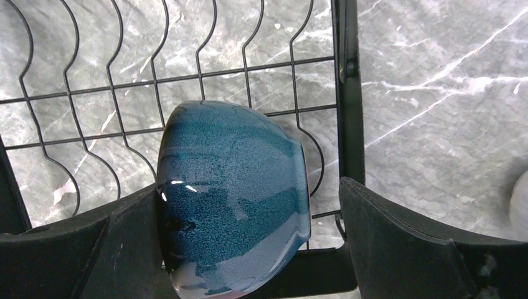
(1) I need to line up with the small glossy teal bowl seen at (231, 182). How far sideways?
Solution: Left by 11 millimeters.
(2) What distance is the small glossy teal bowl from the camera at?
(A) 190 millimeters
(B) 296 millimeters
(C) 123 millimeters
(D) 459 millimeters
Solution: (C)
